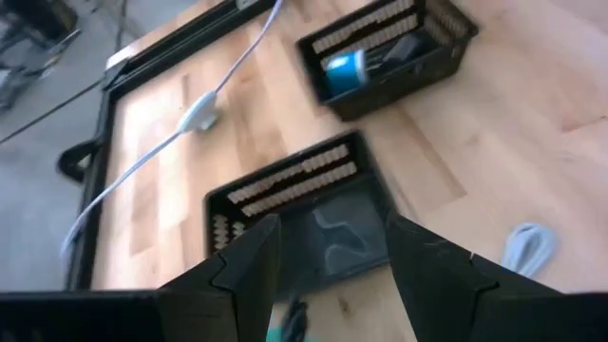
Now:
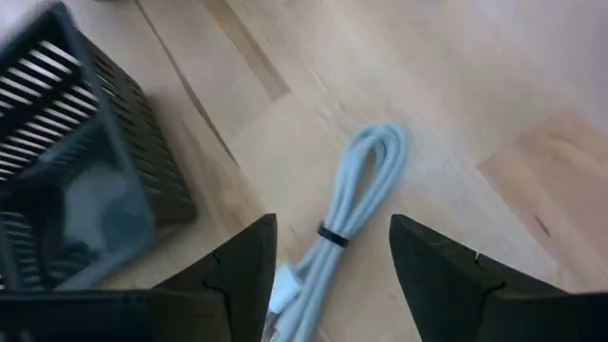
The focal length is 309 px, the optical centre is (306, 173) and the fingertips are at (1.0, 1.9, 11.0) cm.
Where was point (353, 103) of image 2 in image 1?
[515, 210]
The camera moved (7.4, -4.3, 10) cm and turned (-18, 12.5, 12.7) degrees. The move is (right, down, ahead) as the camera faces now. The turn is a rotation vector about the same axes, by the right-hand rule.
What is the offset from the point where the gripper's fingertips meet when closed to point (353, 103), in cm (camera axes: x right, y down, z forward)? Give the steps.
Match in image 1: (515, 210)
Lens distortion: small
Without the rotation = (515, 210) rotated by (18, -12.5, -12.7) degrees = (426, 77)
Shift in x = 426 − 353 = 73 px
Pixels from centre = 426 − 306 = 120 px
Depth = (focal length × move right − pixels from centre × move ahead) / shift = (309 × 7.4 − 120 × 10) / 73 = (2286.6 − 1200) / 73 = 1086.6 / 73 = 14.9 cm
Right of the camera = (x − centre x) × depth / focal length = (353 − 306) × 14.9 / 309 = 2.3 cm
Down from the camera = (y − centre y) × depth / focal length = (103 − 173) × 14.9 / 309 = -3.4 cm
Offset = (right, down, depth) − fingertips = (2.3, -3.4, 14.9) − (1.0, 1.9, 11.0) = (1.3, -5.3, 3.9) cm
Between the fingers? no
